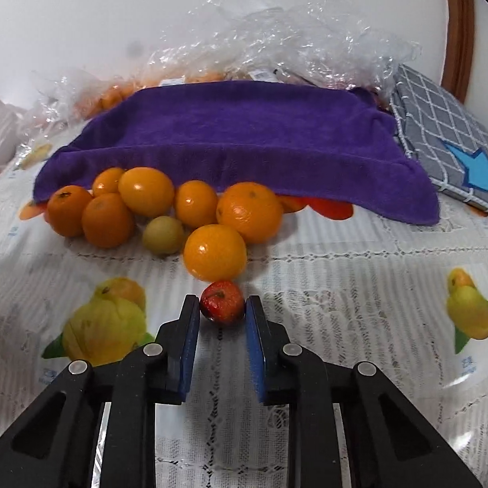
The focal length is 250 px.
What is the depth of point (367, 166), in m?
0.153
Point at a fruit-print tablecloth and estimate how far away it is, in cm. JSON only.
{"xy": [357, 287], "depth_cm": 13.0}
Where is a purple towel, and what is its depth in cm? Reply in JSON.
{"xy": [237, 135], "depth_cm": 25.1}
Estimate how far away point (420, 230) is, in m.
0.151
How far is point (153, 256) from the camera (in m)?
0.159
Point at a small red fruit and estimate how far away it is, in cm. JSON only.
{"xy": [221, 301], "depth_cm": 11.4}
